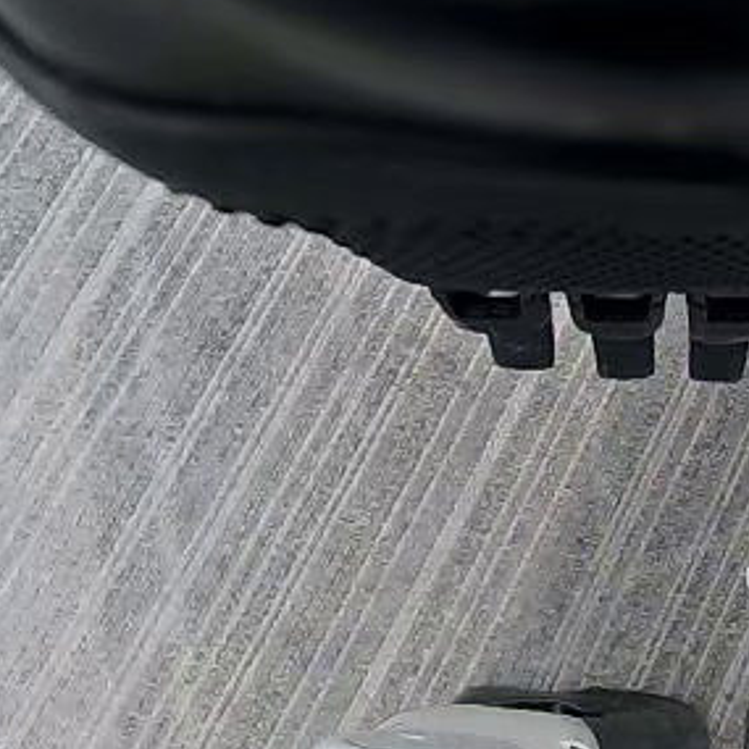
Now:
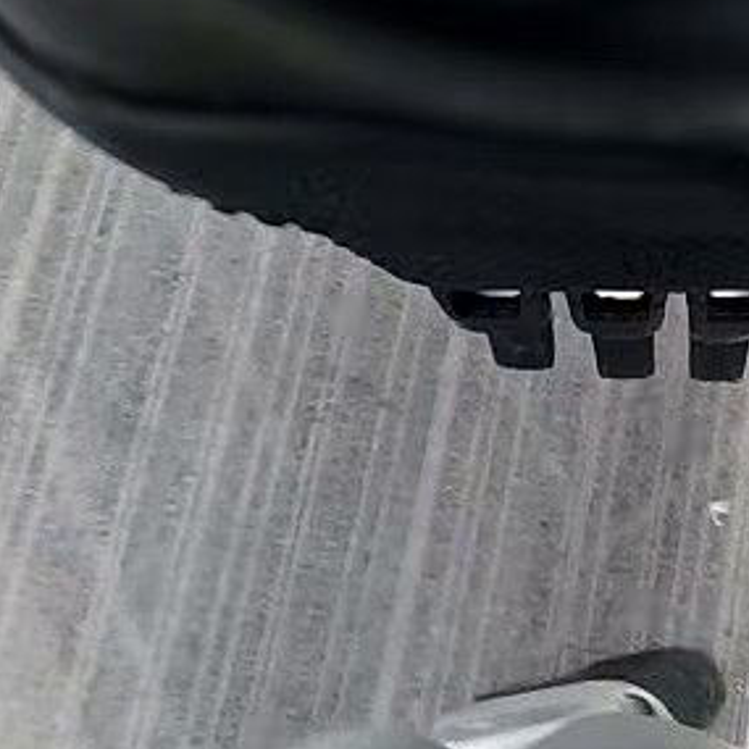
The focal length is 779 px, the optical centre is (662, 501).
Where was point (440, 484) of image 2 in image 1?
[491, 476]
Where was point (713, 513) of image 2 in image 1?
[747, 576]
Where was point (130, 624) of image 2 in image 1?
[171, 530]
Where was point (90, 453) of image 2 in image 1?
[179, 360]
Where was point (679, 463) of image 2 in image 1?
[727, 518]
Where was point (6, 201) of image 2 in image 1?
hidden
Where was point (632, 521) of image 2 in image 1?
[665, 561]
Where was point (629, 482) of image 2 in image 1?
[673, 522]
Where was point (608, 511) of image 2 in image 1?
[645, 545]
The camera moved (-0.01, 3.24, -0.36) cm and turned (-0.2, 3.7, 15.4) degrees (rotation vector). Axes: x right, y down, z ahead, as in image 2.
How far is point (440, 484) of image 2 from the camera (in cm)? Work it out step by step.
Same point in image 1: (491, 476)
Lens distortion: small
With the camera's turn undone = (491, 476) rotated by (0.2, -3.7, -15.4) degrees = (437, 527)
Parallax in y = 527 − 484 = 43 px
Pixels from centre = 527 − 501 = 26 px
Depth = (focal length × move down − pixels from centre × move ahead) ÷ parallax = (779 × 3.24 − 26 × (-0.36)) ÷ 43 = (2523.96 − (-9.36)) ÷ 43 = 2533.32 ÷ 43 = 58.9 cm
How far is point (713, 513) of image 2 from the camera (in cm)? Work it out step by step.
Same point in image 1: (747, 576)
Lens distortion: small
With the camera's turn undone = (747, 576) rotated by (0.2, -3.7, -15.4) degrees = (713, 554)
Parallax in y = 554 − 513 = 41 px
Pixels from centre = 554 − 501 = 53 px
Depth = (focal length × move down − pixels from centre × move ahead) ÷ parallax = (779 × 3.24 − 53 × (-0.36)) ÷ 41 = (2523.96 − (-19.08)) ÷ 41 = 2543.04 ÷ 41 = 62.0 cm
